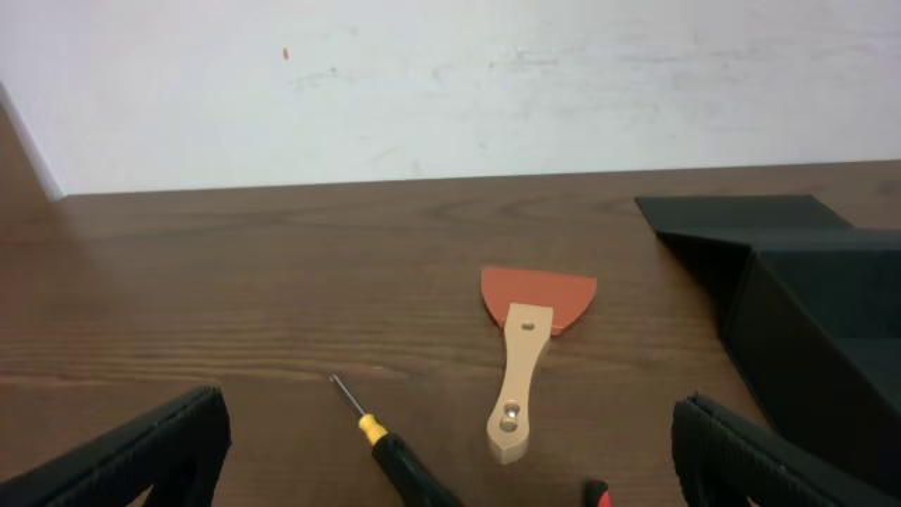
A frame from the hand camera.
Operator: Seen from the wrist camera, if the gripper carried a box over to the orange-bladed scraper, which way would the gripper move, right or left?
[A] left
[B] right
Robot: B
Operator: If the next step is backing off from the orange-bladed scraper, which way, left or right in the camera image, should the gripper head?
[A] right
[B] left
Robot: B
